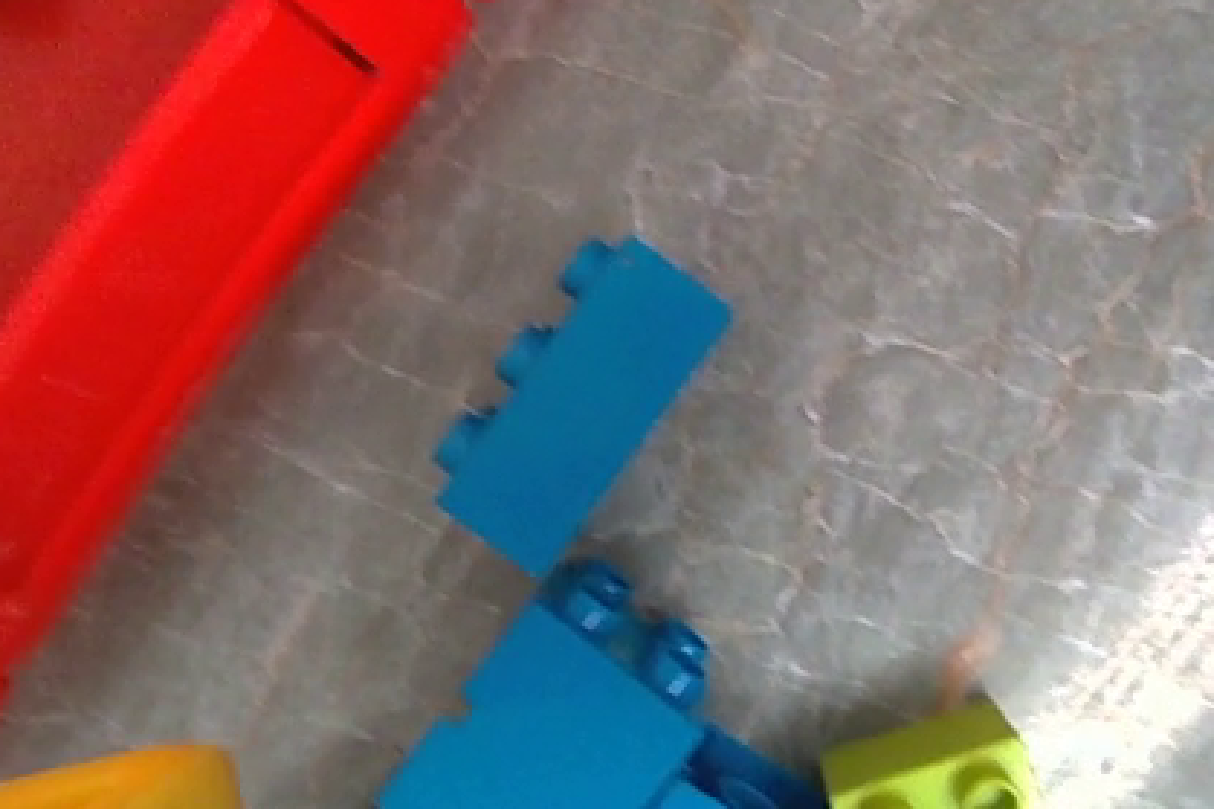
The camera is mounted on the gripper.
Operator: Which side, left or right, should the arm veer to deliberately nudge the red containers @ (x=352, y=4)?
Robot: Left
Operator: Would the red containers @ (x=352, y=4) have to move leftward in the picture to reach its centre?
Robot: No
